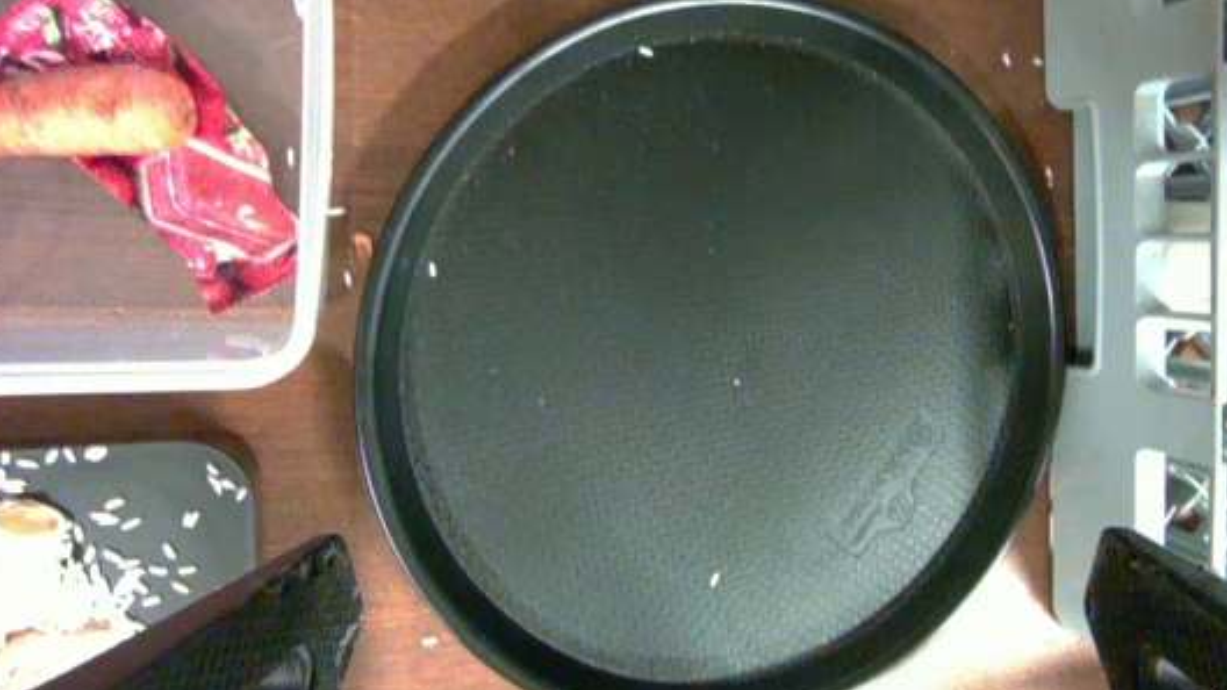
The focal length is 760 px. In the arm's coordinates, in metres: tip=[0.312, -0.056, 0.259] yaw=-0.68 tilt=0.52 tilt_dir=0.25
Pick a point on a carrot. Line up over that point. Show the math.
Carrot: pixel (68, 110)
Where the gripper would land: (540, 351)
Error right in the image: about -0.165 m
Error up in the image: about 0.093 m
Image right, in the arm's axes = (cos(yaw), sin(yaw)) = (cos(-0.68), sin(-0.68)) = (0.778, -0.629)
Image up, in the arm's axes = (-sin(yaw), cos(yaw)) = (0.629, 0.778)
Move = error right * image right + error up * image up = -0.165 * (0.778, -0.629) + 0.093 * (0.629, 0.778) = (-0.070, 0.176) m
Goal = tip + move = (0.312, -0.056) + (-0.070, 0.176) = (0.242, 0.120) m
Length of the move = sqrt((-0.070)^2 + 0.176^2) = 0.189 m
Lined up to begin with (within 0.02 m)? 0.189 >= 0.02, so no
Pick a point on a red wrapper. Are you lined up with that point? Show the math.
Red wrapper: pixel (198, 187)
Where the gripper would land: (540, 351)
Error right in the image: about -0.131 m
Error up in the image: about 0.069 m
Image right, in the arm's axes = (cos(yaw), sin(yaw)) = (cos(-0.68), sin(-0.68)) = (0.778, -0.629)
Image up, in the arm's axes = (-sin(yaw), cos(yaw)) = (0.629, 0.778)
Move = error right * image right + error up * image up = -0.131 * (0.778, -0.629) + 0.069 * (0.629, 0.778) = (-0.059, 0.136) m
Goal = tip + move = (0.312, -0.056) + (-0.059, 0.136) = (0.253, 0.080) m
Length of the move = sqrt((-0.059)^2 + 0.136^2) = 0.148 m
Lined up (within 0.02 m)? 0.148 >= 0.02, so no
